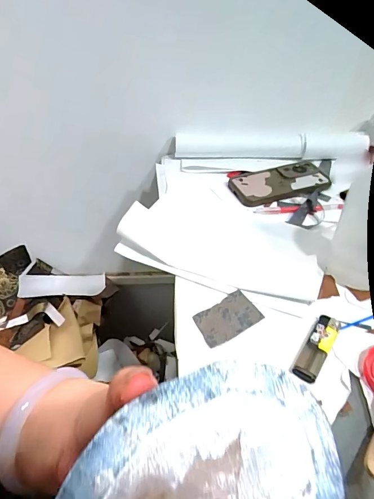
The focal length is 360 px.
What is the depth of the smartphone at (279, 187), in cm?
60.1
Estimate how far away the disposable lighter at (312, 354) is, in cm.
36.5
